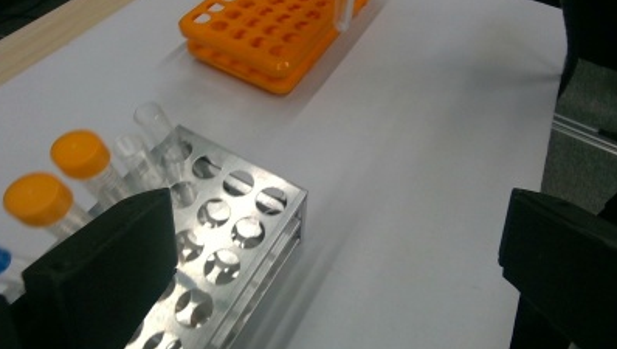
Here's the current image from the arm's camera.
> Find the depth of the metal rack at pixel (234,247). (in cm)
About 18.1 centimetres
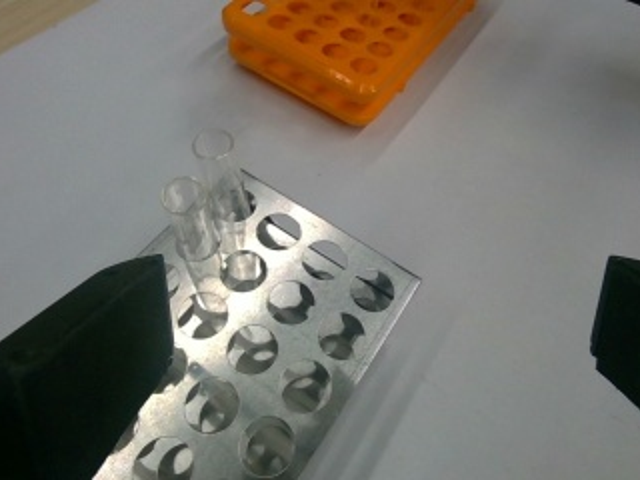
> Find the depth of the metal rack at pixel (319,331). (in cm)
About 16.7 centimetres
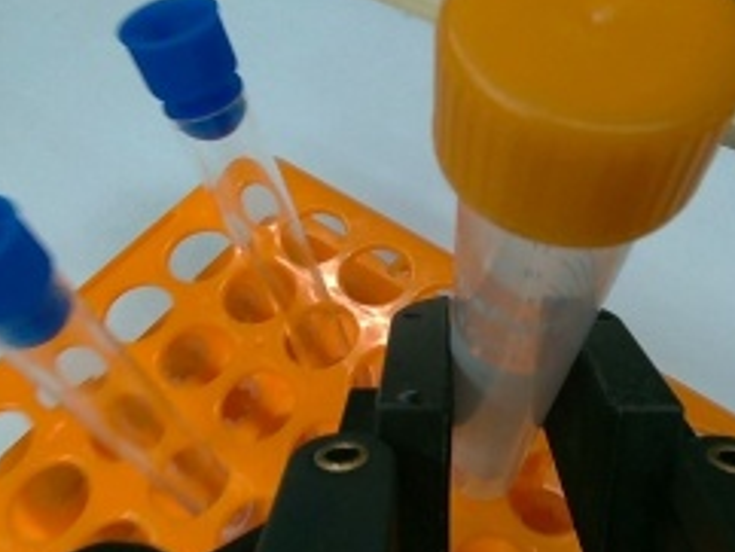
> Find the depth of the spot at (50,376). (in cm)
About 11.2 centimetres
